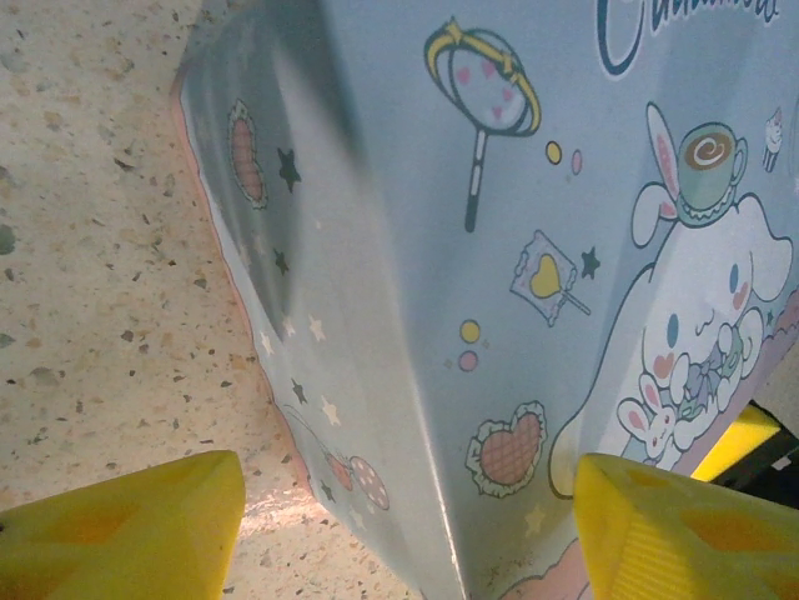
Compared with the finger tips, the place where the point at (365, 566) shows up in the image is lower.
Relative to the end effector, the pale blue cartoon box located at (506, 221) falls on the right.
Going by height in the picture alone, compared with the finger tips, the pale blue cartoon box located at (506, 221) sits higher.
